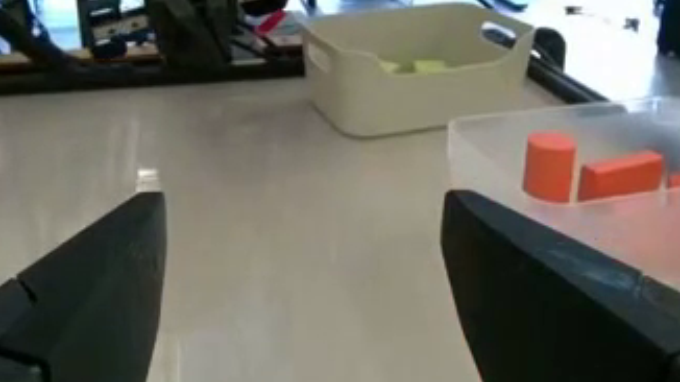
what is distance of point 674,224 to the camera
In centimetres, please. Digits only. 39.3
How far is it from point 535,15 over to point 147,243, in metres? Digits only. 4.194
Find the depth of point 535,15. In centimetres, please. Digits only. 399.2
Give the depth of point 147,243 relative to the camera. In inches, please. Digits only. 3.5
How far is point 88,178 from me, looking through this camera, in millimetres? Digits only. 524
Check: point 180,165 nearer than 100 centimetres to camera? Yes
